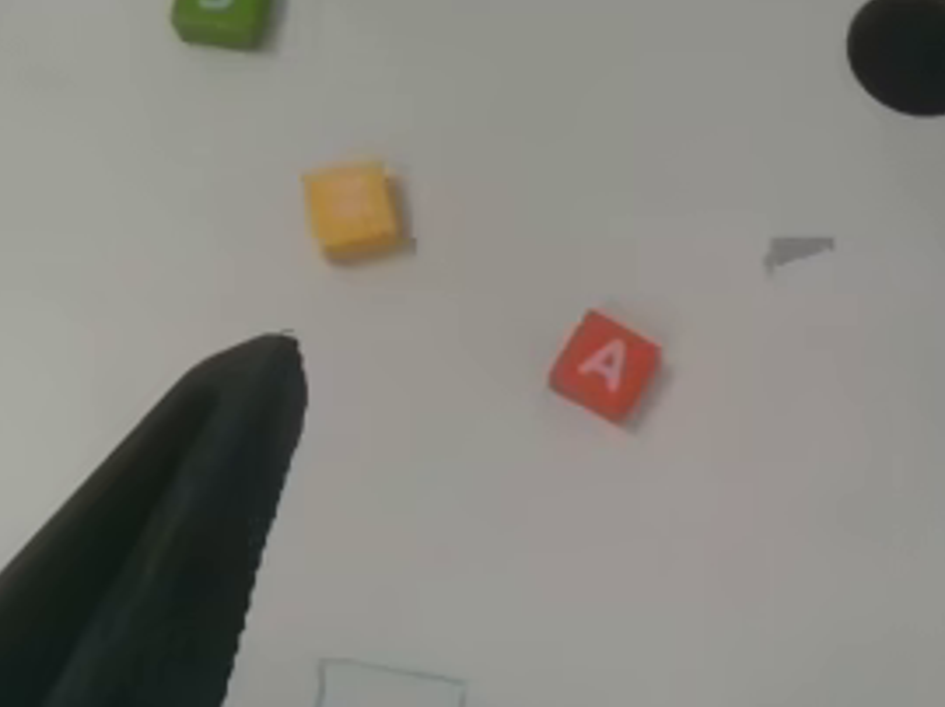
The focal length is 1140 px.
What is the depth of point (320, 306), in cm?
41.8
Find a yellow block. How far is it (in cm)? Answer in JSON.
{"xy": [348, 190], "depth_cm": 41.1}
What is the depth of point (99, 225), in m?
0.418
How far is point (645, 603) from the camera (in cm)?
40.1
